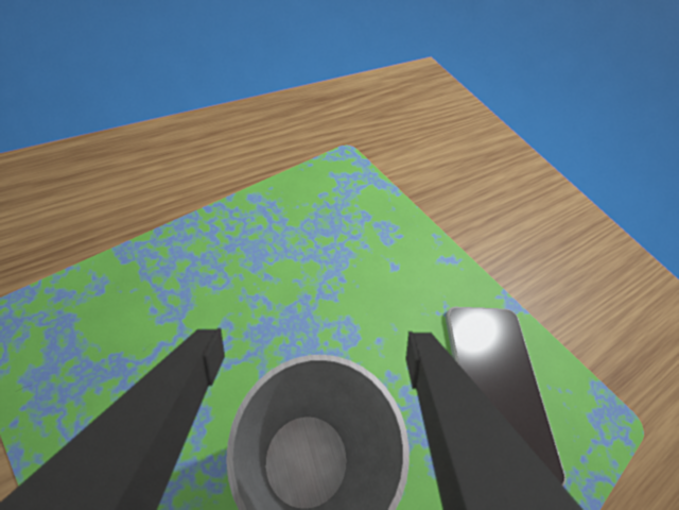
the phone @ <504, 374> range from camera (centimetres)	32.3
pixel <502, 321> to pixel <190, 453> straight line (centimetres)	28.2
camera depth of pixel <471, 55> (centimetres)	183.1
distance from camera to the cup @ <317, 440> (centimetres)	27.8
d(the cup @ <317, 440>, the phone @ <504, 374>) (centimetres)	16.8
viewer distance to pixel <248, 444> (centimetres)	21.3
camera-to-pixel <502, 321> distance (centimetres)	35.1
